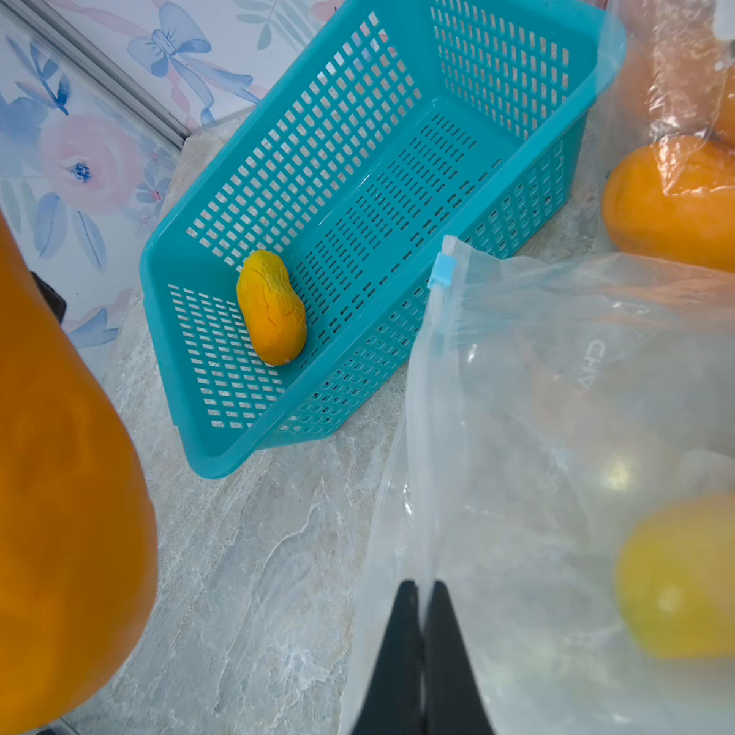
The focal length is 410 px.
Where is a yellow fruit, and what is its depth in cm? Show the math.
Position in the image: (268, 302)
Edges: (253, 253), (290, 361)
Apparent size = √((290 - 253)² + (361 - 253)²) = 114 px
True size ≈ 11.4 cm
Distance = focal length · true size / apparent size = 410 · 11.4 / 114 = 41.0 cm
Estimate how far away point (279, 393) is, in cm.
37.0
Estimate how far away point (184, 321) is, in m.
0.360
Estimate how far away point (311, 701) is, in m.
0.295
